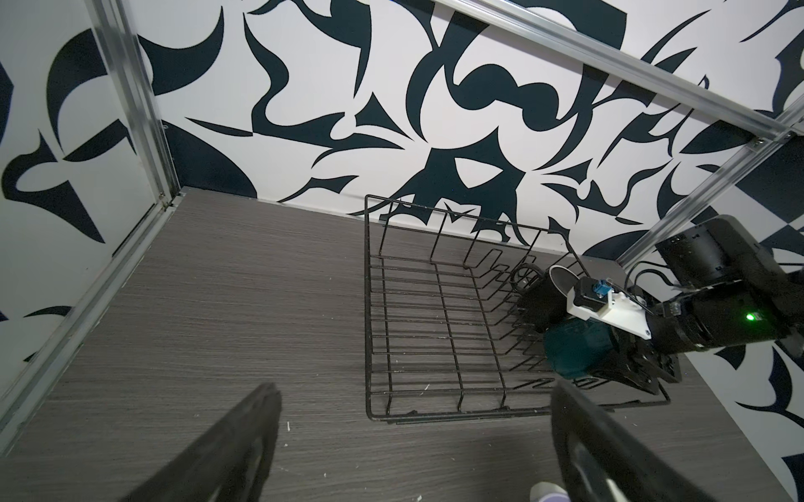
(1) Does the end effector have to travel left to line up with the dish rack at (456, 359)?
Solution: nope
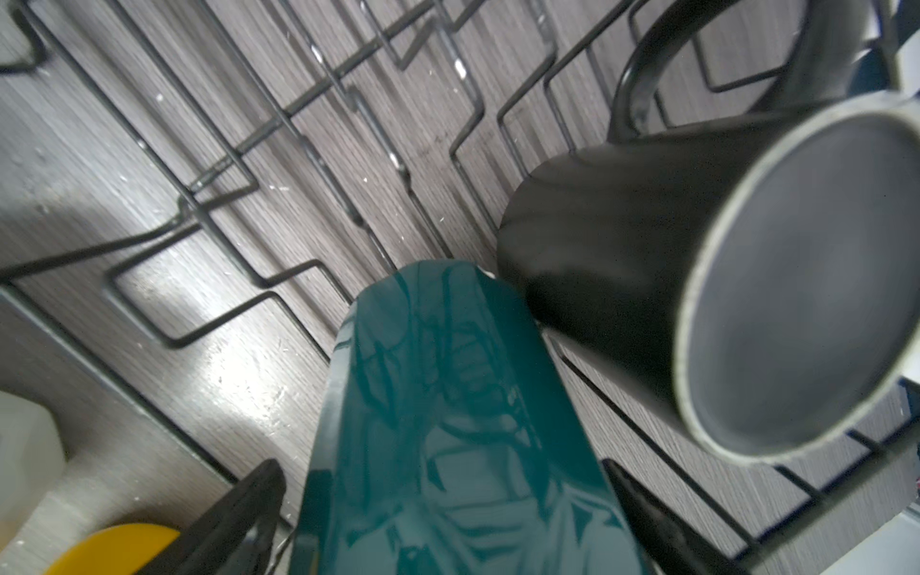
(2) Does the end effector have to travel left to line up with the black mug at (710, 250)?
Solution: nope
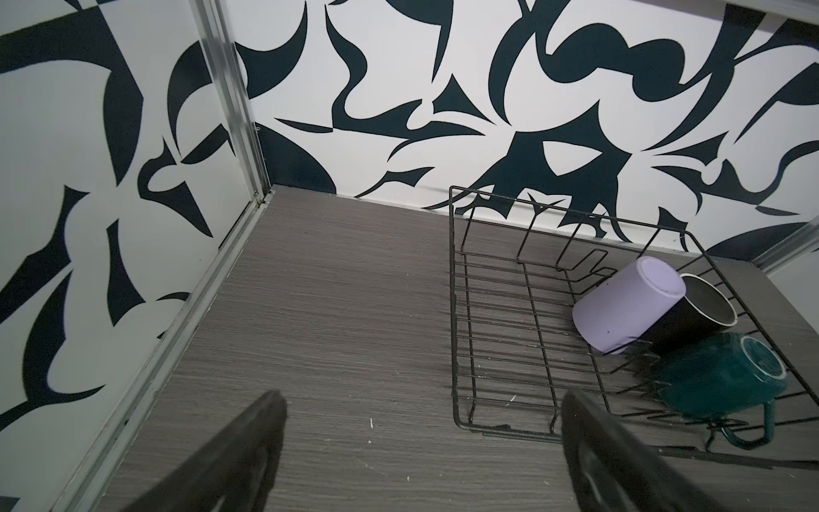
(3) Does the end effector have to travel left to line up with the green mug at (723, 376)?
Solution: nope
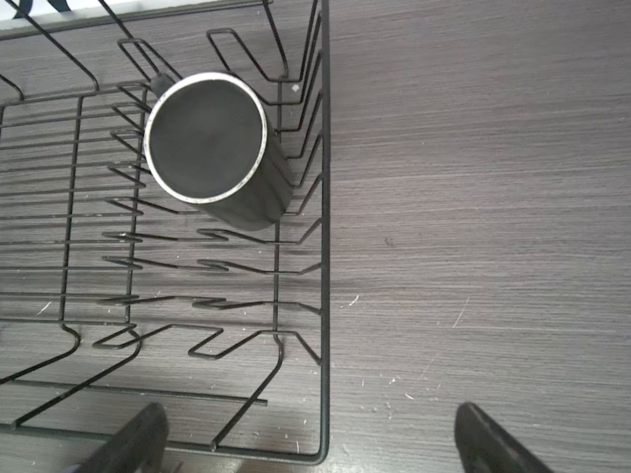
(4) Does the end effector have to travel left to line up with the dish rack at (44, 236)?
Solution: yep
